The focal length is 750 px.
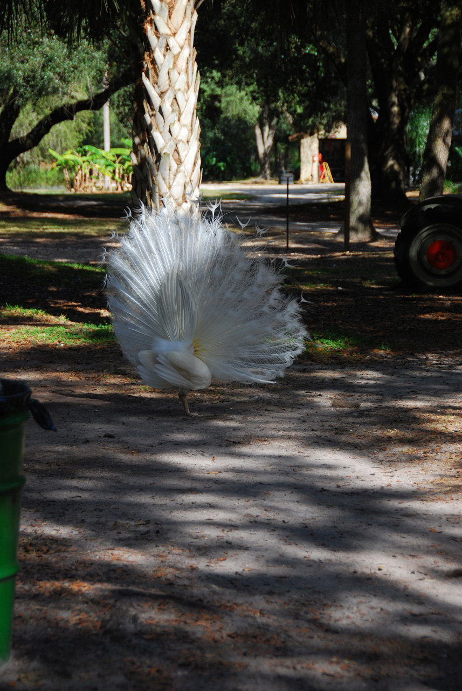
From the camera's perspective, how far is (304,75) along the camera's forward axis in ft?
79.0

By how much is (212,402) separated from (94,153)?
33136 millimetres

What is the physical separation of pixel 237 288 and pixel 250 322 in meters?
0.28

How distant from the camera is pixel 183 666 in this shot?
2445 millimetres

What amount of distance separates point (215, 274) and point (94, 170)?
3351cm

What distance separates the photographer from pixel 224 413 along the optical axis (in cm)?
556

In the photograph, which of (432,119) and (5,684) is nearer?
(5,684)

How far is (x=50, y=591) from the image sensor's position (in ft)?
9.51

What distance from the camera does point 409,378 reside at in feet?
21.4

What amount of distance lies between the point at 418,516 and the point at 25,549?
188 cm

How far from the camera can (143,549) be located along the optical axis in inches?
129

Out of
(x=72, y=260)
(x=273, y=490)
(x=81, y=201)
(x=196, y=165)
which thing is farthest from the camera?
(x=81, y=201)

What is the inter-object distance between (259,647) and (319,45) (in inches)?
828

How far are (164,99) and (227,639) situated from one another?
5654 millimetres

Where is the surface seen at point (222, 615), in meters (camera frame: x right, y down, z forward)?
(-0.03, 1.00, 2.76)

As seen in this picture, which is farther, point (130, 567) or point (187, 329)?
point (187, 329)

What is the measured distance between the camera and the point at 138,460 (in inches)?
176

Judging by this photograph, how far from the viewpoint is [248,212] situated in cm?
2492

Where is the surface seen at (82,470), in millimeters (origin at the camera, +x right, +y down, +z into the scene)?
(-853, 718, 4289)

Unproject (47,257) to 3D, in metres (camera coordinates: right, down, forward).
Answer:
(-3.61, -1.73, 14.68)

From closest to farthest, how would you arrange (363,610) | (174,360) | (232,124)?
1. (363,610)
2. (174,360)
3. (232,124)

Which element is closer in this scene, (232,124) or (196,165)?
(196,165)

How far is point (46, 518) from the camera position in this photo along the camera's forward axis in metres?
3.61
